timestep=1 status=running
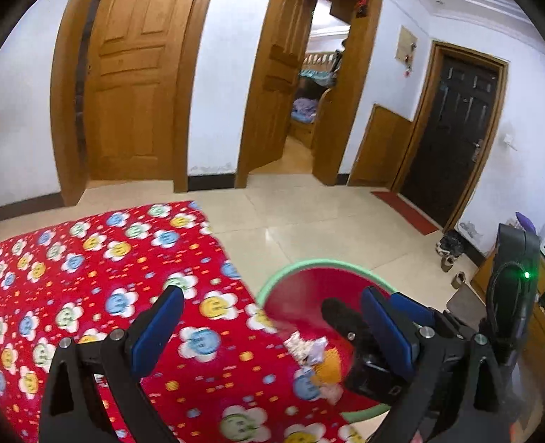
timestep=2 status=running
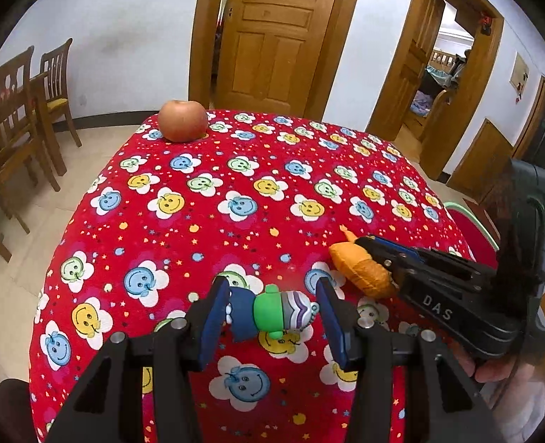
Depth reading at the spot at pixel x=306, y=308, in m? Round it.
around 0.1m
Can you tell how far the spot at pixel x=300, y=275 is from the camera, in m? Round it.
around 0.2m
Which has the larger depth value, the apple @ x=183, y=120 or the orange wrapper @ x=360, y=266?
the apple
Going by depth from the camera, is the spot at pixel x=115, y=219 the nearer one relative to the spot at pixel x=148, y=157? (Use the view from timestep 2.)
yes
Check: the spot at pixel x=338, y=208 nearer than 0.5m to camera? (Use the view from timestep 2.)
yes
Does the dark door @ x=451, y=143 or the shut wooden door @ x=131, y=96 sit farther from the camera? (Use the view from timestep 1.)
the dark door
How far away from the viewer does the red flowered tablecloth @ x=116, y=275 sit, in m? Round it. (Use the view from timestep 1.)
around 0.2m
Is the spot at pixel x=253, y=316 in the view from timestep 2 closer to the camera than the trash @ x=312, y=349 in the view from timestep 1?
yes
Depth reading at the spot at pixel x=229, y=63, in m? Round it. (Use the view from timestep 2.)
around 1.4m
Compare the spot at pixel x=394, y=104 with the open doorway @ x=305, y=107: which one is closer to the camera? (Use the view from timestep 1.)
the spot at pixel x=394, y=104
